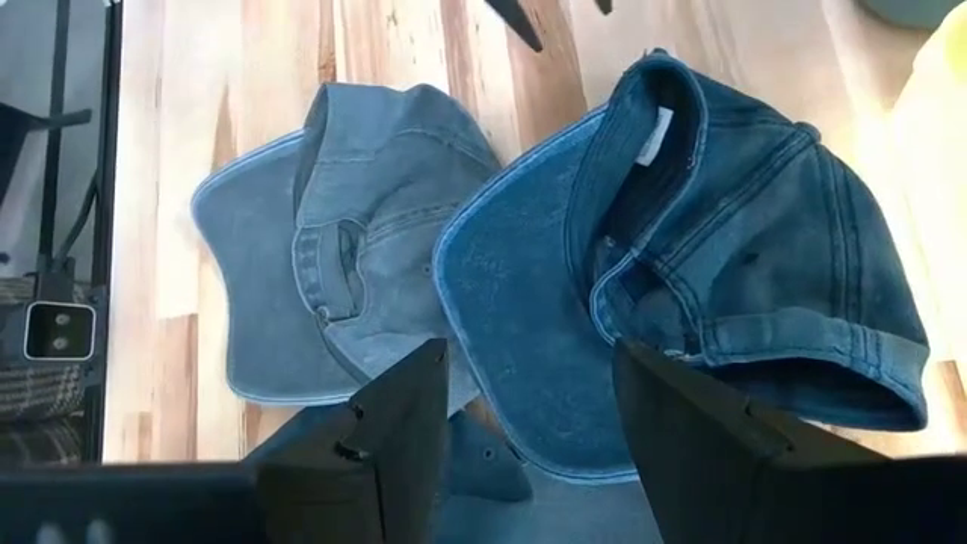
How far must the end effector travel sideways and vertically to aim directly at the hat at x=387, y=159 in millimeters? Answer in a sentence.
Adjust 73 millimetres to the left and 17 millimetres up.

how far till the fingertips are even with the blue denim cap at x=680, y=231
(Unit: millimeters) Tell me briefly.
About 156 millimetres along the axis.

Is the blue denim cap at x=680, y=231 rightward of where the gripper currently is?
yes

